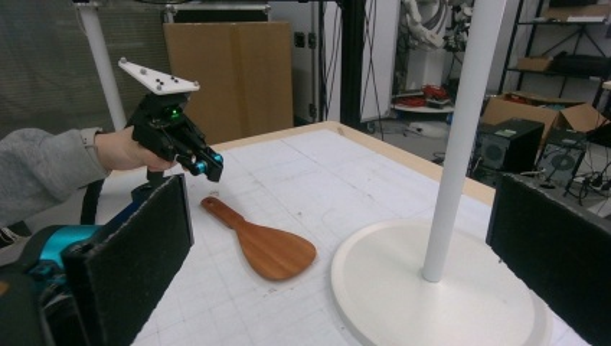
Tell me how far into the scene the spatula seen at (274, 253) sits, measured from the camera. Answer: I'd estimate 37.1 centimeters.
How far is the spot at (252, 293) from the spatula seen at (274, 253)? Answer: I'd say 5.7 centimeters.
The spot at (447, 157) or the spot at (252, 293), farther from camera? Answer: I'd go with the spot at (252, 293).
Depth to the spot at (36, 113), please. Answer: 256.2 centimeters from the camera.
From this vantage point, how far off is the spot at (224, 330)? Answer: The depth is 28.7 centimeters.
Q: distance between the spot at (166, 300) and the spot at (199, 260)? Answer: Roughly 6.2 centimeters in a straight line.
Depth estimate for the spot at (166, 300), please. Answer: Estimated at 32.1 centimeters.
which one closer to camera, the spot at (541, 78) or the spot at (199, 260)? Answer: It looks like the spot at (199, 260) is nearer.
